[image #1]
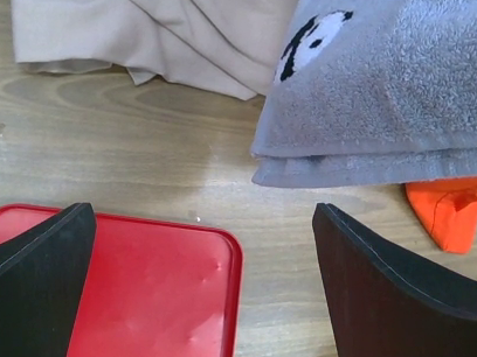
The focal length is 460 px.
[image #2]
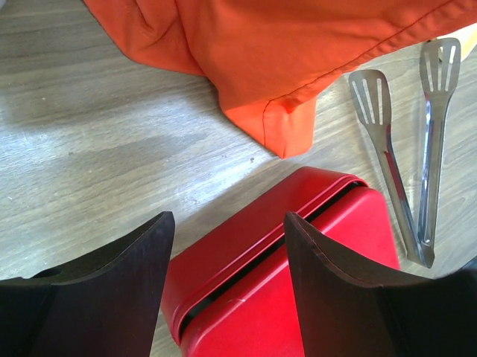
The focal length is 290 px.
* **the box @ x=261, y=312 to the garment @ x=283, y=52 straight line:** 15.6 centimetres
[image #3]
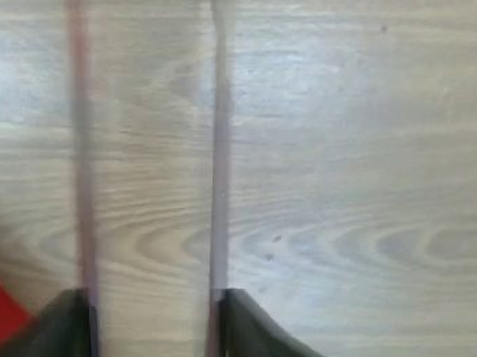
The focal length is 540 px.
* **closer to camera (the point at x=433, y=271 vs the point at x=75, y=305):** the point at x=75, y=305
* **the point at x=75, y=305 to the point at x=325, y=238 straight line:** 13.9 centimetres
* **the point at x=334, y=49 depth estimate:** 23.7 centimetres
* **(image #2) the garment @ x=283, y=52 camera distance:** 14.4 centimetres
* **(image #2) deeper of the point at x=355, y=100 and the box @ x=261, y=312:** the point at x=355, y=100
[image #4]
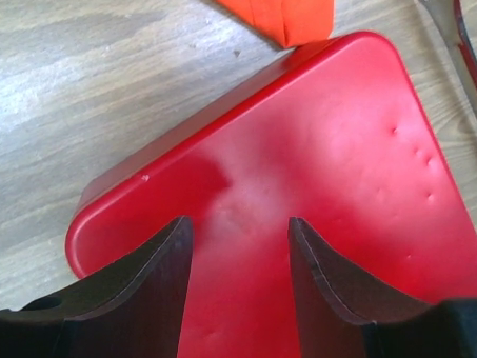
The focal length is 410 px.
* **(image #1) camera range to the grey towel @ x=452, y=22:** 12.9 centimetres
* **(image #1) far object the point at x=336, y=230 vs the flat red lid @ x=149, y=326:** the flat red lid @ x=149, y=326
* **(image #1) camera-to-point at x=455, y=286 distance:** 8.3 centimetres
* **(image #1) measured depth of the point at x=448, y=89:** 13.2 centimetres
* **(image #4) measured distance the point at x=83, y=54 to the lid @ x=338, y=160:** 14.5 centimetres
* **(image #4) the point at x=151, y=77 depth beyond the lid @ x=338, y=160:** 3.4 centimetres
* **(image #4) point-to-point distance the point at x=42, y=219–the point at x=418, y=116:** 20.9 centimetres
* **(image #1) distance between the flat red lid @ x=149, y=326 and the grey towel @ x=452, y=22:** 28.5 centimetres
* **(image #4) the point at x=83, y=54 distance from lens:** 22.1 centimetres
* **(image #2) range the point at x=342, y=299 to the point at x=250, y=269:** 13.4 centimetres
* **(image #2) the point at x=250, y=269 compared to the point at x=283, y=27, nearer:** the point at x=283, y=27
